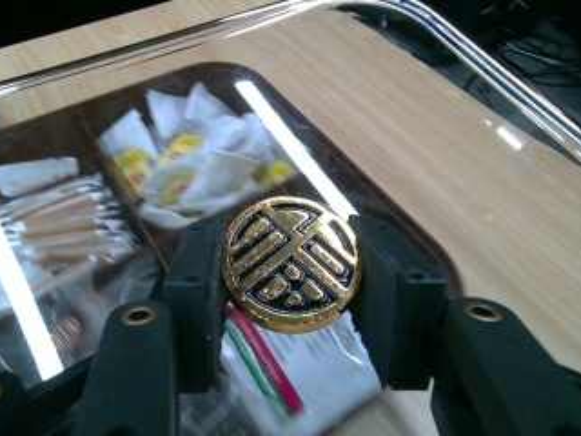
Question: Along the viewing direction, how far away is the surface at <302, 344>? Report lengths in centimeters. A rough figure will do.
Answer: 19 cm

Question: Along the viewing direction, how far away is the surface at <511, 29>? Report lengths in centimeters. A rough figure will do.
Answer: 168 cm

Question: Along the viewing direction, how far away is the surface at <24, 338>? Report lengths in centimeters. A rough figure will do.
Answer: 17 cm

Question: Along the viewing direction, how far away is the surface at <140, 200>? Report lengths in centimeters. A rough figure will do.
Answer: 24 cm

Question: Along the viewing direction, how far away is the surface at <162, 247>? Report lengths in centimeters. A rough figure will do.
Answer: 21 cm

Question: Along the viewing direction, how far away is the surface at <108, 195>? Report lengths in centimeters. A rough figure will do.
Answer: 24 cm

